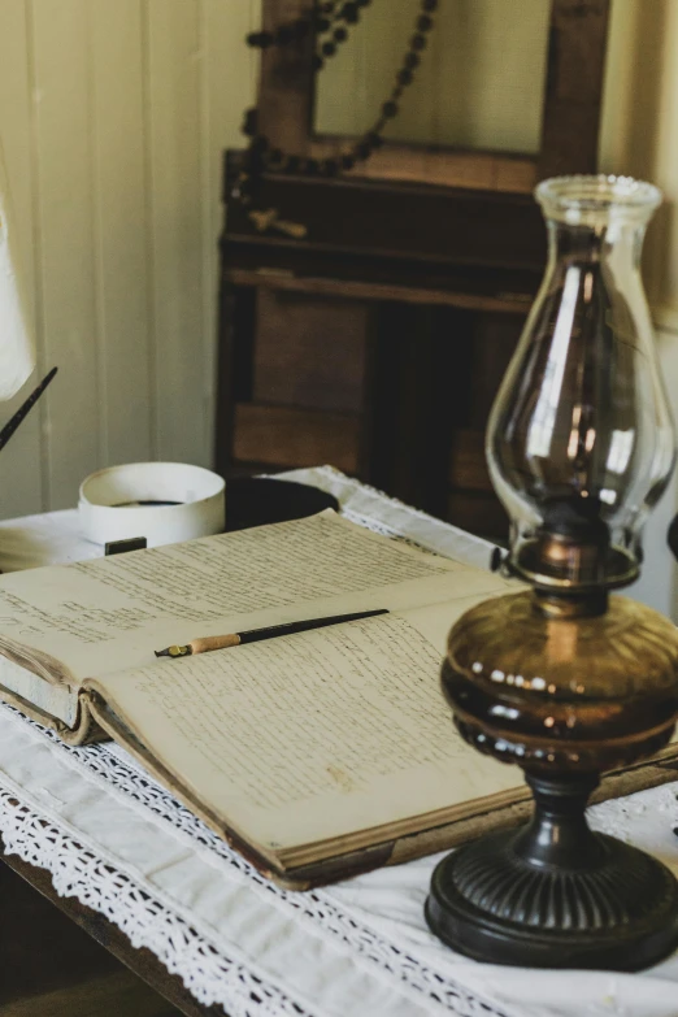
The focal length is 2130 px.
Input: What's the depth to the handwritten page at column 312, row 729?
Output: 135 cm
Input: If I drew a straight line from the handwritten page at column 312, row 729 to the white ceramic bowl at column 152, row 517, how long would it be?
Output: 45 cm
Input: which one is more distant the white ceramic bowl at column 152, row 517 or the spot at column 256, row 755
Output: the white ceramic bowl at column 152, row 517
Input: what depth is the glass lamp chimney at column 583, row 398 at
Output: 115 cm
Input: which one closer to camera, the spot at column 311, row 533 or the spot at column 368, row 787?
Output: the spot at column 368, row 787
